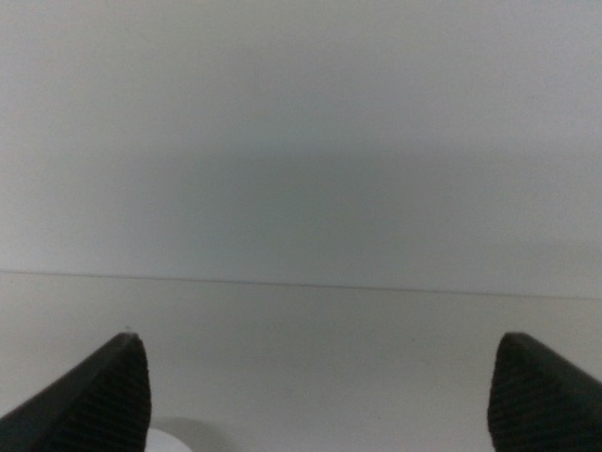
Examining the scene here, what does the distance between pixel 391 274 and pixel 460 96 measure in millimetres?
208

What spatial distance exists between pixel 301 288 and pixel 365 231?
0.365ft

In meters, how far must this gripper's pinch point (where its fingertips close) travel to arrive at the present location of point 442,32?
0.386

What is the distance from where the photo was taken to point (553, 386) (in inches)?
3.79

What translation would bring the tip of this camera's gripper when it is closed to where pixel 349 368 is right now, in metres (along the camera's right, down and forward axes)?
(0.042, 0.101, 0.417)

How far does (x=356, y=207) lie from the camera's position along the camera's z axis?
21.86 inches

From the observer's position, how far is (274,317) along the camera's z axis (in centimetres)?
60.3

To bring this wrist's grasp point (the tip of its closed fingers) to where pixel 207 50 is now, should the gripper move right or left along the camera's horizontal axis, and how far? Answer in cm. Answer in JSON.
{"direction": "left", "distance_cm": 8.3}

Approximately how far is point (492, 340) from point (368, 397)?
0.444ft

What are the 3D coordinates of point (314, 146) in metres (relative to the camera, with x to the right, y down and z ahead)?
(0.012, -0.073, 0.521)

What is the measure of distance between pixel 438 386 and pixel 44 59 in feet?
1.518

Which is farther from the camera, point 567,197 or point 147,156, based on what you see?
point 147,156

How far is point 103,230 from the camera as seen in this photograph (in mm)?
638

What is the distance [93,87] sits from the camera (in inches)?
20.67

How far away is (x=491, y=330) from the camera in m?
0.556

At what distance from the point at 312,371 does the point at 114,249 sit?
28.0cm

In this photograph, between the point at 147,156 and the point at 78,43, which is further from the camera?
the point at 147,156

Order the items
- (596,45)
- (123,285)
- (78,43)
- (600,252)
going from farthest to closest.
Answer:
(123,285) → (600,252) → (78,43) → (596,45)

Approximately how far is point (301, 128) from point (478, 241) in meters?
0.204

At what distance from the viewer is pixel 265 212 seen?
0.580 m

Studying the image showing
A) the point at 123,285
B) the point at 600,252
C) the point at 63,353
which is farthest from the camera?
the point at 123,285

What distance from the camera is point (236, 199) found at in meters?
0.575

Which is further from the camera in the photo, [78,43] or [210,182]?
[210,182]

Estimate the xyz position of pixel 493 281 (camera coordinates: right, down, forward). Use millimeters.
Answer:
(195, 57, 583)

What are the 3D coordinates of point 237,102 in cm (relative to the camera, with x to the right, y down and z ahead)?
(-5.7, -11.1, 50.8)

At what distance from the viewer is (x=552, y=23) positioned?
427 mm

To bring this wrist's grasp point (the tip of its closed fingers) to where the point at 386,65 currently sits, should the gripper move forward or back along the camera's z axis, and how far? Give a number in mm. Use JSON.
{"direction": "forward", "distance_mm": 346}
